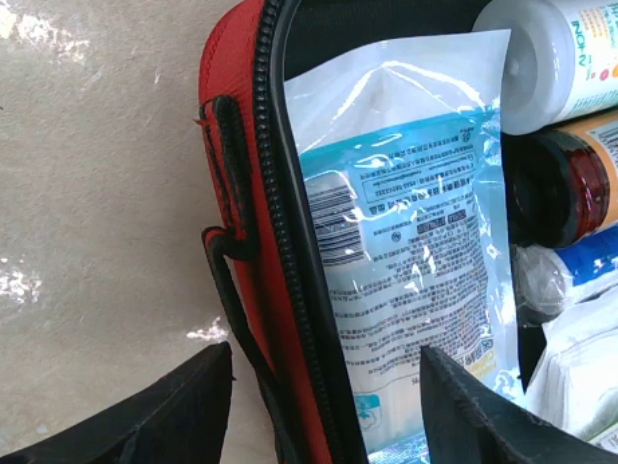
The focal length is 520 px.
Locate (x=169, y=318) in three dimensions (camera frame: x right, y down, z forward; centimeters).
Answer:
(-4.9, 3.1, 18.9)

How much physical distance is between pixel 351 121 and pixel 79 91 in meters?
0.085

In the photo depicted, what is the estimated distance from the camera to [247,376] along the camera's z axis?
0.202 m

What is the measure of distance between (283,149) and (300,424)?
7.6 centimetres

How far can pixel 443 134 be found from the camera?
0.179 m

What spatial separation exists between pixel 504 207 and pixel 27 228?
0.536 feet

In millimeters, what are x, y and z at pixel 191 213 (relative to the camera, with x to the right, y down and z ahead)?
(-40, -6, 185)

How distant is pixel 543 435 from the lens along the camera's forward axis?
0.079 meters

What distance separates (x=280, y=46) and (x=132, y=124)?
8.8 centimetres

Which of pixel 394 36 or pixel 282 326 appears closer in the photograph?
pixel 282 326

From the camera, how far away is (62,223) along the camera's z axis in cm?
17.4

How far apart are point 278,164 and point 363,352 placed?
10.0 cm

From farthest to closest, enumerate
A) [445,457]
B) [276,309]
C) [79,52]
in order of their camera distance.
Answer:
[79,52] → [276,309] → [445,457]

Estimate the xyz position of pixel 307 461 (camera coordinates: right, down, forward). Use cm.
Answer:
(0.0, 6.7, 14.7)

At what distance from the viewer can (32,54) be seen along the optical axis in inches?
6.46

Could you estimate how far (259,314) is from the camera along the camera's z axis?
0.149 meters

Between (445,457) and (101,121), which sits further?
(101,121)

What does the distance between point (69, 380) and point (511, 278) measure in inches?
6.71

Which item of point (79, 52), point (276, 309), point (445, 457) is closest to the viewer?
point (445, 457)

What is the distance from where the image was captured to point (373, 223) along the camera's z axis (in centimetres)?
17.5

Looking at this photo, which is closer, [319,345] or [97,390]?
[319,345]

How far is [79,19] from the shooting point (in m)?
0.166

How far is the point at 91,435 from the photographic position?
0.085 metres
